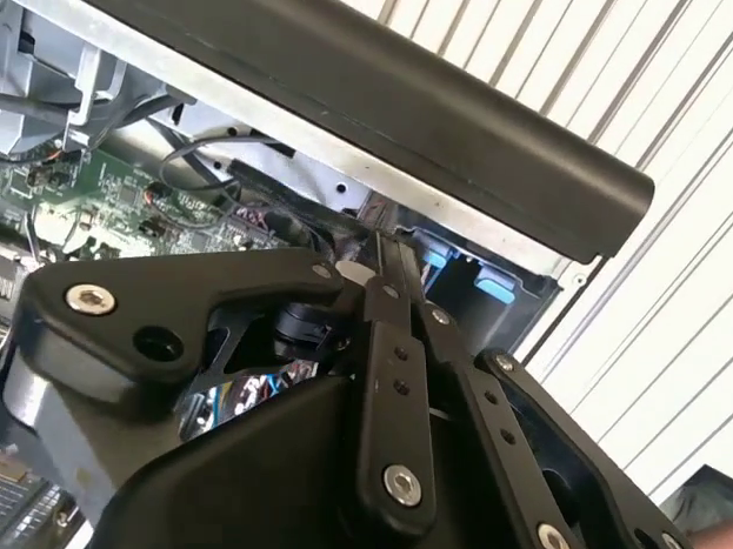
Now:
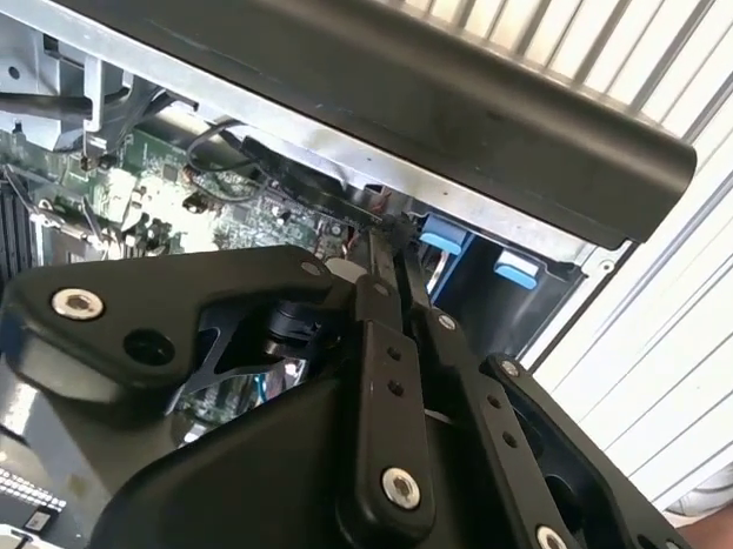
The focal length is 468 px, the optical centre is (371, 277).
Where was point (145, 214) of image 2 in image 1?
[91, 238]
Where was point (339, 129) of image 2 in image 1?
[342, 138]
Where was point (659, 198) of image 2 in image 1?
[624, 218]
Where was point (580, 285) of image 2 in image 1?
[555, 298]
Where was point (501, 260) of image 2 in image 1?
[482, 275]
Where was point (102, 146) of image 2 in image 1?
[84, 142]
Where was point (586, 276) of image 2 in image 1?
[561, 289]
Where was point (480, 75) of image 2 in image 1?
[475, 98]
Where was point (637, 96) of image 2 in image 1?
hidden
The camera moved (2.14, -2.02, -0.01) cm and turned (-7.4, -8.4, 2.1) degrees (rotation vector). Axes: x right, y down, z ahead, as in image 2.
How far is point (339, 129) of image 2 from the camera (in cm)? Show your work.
Same point in image 1: (342, 138)
Lens distortion: small
With the camera's turn undone = (342, 138) rotated by (7.4, 8.4, -2.1) degrees = (405, 69)
Disparity in x = 405 - 339 = 66 px
Pixels from centre = 405 - 371 = 34 px
Depth = (focal length * move right - pixels from centre * move ahead) / disparity = (468 * 2.14 - 34 * (-0.01)) / 66 = (1001.52 - (-0.34)) / 66 = 1001.86 / 66 = 15.2 cm
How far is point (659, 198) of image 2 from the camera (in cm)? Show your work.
Same point in image 1: (624, 218)
Lens distortion: small
With the camera's turn undone = (624, 218) rotated by (7.4, 8.4, -2.1) degrees = (726, 134)
Disparity in x = 726 - 659 = 67 px
Pixels from centre = 726 - 371 = 355 px
Depth = (focal length * move right - pixels from centre * move ahead) / disparity = (468 * 2.14 - 355 * (-0.01)) / 67 = (1001.52 - (-3.55)) / 67 = 1005.07 / 67 = 15.0 cm
